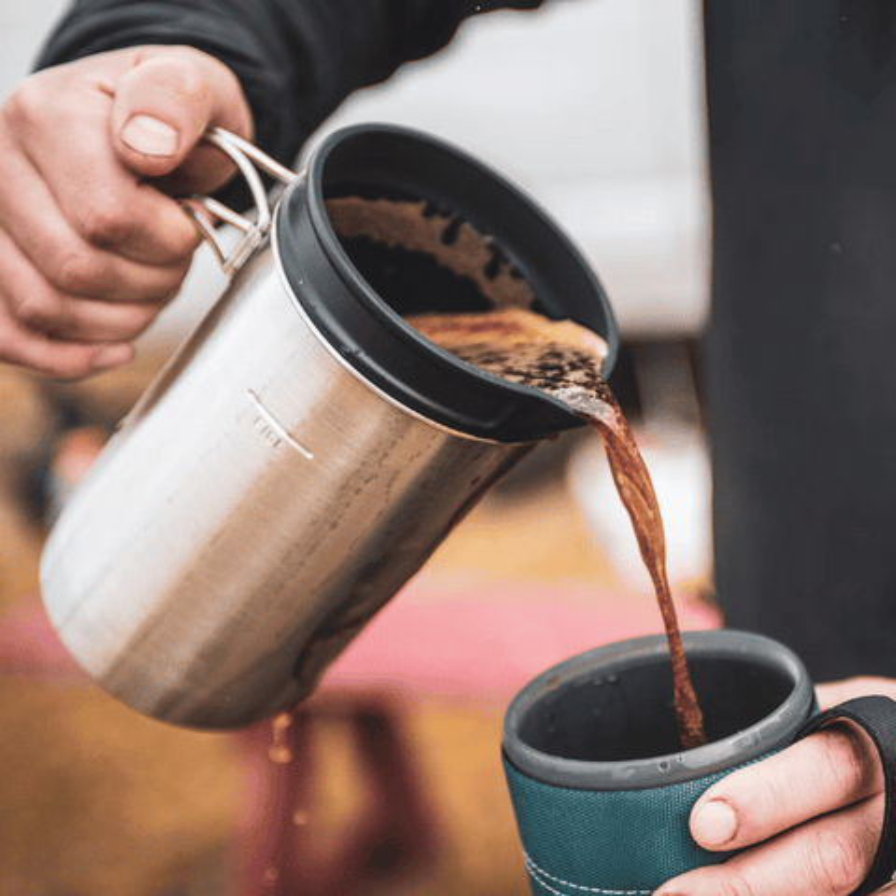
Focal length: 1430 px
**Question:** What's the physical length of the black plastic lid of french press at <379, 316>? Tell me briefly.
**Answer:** 106 mm.

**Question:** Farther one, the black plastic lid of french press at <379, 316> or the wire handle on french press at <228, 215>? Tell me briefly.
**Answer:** The farther one is the wire handle on french press.

